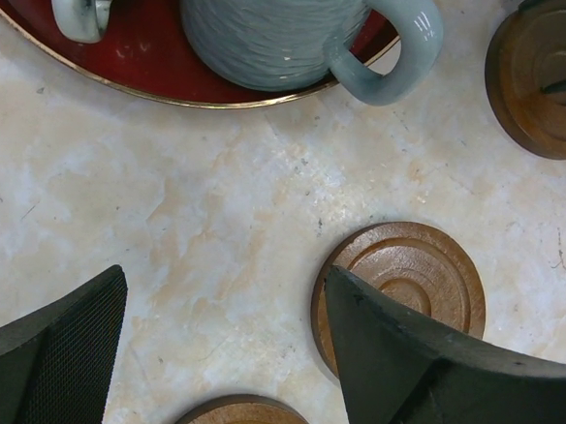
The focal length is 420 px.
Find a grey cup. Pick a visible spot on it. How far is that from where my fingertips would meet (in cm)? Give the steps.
Where the fingertips would meet: pixel (225, 277), depth ≈ 14.9 cm
Grey cup: pixel (270, 38), depth ≈ 18.5 cm
Ahead = object depth − fingertip depth = 18.5 − 14.9 = 3.6 cm
Right of the fingertips ≈ 2.0 cm
Down from the fingertips ≈ -10.1 cm
Total distance = √(ahead² + right² + down²) = √(3.6² + 2.0² + (-10.1)²) = 10.9 cm
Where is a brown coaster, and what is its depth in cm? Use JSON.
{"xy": [561, 39], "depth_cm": 27.5}
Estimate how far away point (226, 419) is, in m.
0.23
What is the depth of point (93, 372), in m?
0.11
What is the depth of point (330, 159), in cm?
25.6
